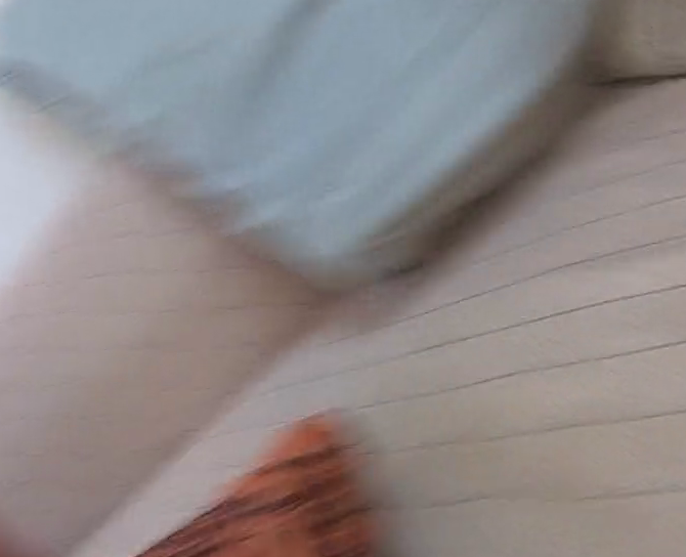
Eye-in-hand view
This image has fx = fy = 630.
Q: Quick one: depth of point [266, 358]? A rough figure will do. Tell me briefly.
A: The scene depth at point [266, 358] is 527 mm.
Q: What's the as-the-crow-flies distance from point [232, 122] to point [307, 213]? A rough figure will do. Tell me briefly.
A: Straight-line distance, point [232, 122] to point [307, 213]: 75 mm.
Q: Would point [293, 387] be more than 200 mm from the camera in this shot?
A: Yes.
Q: How far from the camera would you say point [362, 349] is? A rough figure will do. Answer in a sentence.
A: Relative to the camera, point [362, 349] sits at a depth of 406 mm.
Q: Quick sanity check: point [94, 556] more than 1000 mm out from the camera?
A: No.
Q: Tell me how far into the scene point [232, 122] sits, measured from the camera. A rough figure will do. Tell me briefly.
A: The camera sees point [232, 122] at a depth of 387 mm.
Q: How far from the camera would you say point [679, 510] is? A rough figure will do. Tell me briefly.
A: The camera sees point [679, 510] at a depth of 178 mm.
